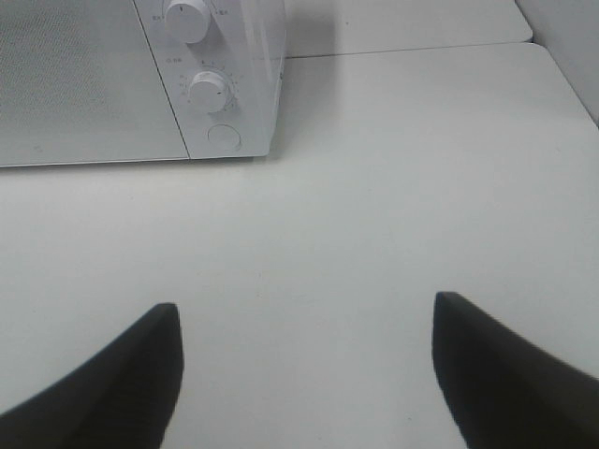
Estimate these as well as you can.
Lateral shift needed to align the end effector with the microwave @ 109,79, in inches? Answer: left 7.3
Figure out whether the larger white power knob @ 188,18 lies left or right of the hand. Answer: left
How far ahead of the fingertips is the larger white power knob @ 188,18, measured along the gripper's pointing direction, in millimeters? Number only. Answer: 340
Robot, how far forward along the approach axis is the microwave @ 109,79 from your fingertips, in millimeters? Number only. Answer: 391
